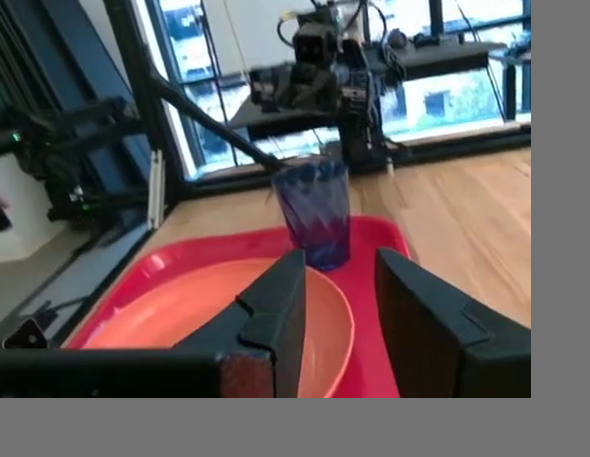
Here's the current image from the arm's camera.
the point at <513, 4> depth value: 319 cm
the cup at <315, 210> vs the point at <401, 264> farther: the cup at <315, 210>
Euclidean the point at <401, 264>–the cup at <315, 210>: 35 cm
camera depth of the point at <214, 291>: 46 cm
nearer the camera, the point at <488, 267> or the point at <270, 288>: the point at <270, 288>
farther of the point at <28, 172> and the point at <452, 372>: the point at <28, 172>
